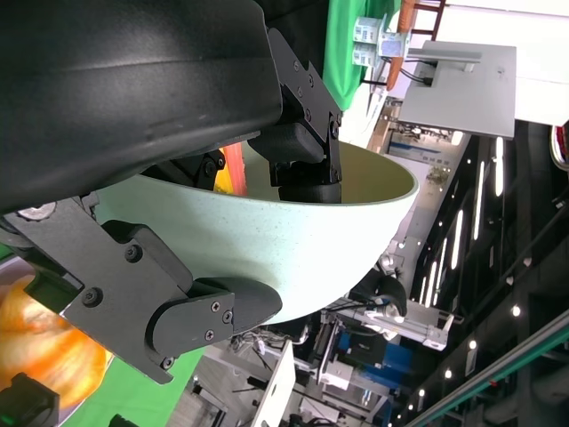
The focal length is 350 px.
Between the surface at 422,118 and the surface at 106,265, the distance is 1215 mm.
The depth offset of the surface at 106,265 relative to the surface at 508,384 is -4783 mm.
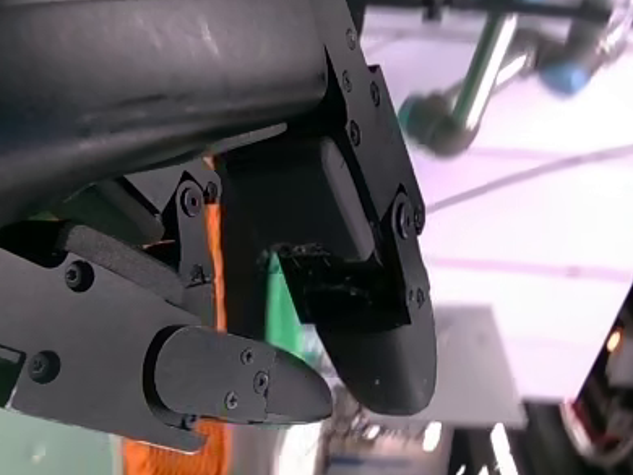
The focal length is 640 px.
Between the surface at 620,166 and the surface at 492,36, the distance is 894 mm.
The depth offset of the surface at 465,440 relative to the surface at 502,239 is 3396 mm.
